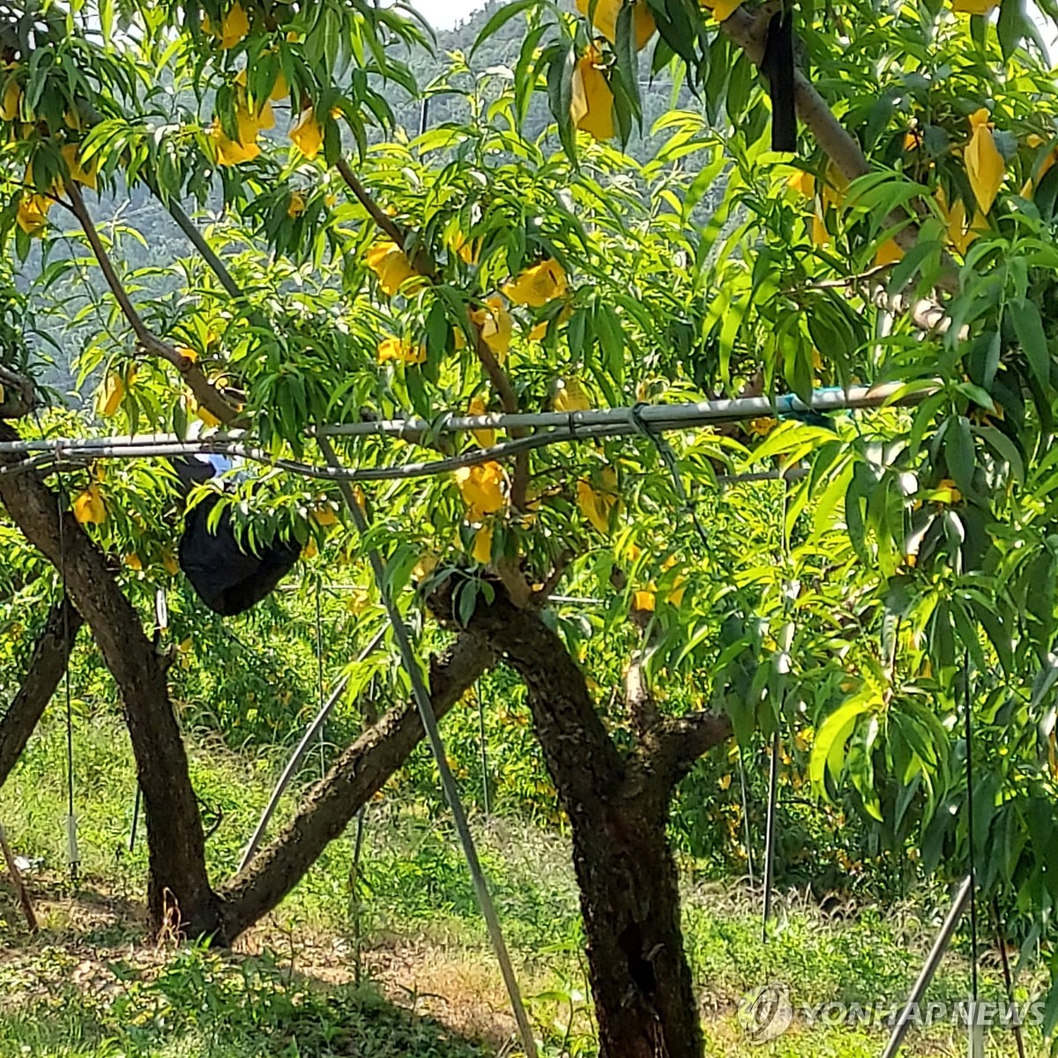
How far into the scene is the thin wire at 969,809, counting from the camera (feet)? Answer: 12.0
what depth is the tree branch at 478,335 at
Report lengths in feet. Answer: 14.8
Give the depth of point 360,348 relative to the camera. Report lengths in feet. Answer: 16.0
